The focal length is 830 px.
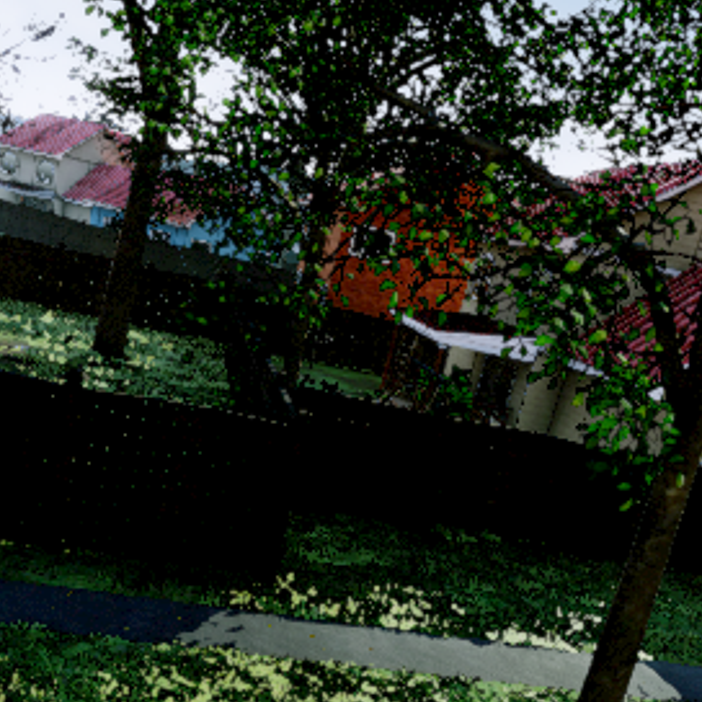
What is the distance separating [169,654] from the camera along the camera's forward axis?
9.42 meters

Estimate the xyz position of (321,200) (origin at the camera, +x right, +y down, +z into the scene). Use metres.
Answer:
(-0.80, -3.80, 23.48)

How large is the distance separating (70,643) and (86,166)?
68.9 meters

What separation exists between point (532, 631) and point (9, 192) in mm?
72059

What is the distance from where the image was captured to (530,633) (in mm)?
12235

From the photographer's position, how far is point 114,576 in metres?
11.1

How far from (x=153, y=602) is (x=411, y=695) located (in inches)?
144

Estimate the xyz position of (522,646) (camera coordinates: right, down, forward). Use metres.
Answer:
(2.59, 4.48, 11.79)

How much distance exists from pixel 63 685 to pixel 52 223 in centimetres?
5501

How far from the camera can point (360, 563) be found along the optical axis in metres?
13.1

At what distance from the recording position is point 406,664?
1041cm

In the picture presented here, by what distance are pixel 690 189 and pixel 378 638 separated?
19.0m

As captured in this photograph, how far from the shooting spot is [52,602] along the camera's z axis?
10037 mm

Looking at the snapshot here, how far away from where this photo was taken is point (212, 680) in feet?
29.7

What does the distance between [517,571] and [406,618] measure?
368 centimetres

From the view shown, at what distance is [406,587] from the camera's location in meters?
12.9

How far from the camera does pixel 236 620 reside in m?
10.6

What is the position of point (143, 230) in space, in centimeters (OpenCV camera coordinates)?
(-625, -332, 2605)
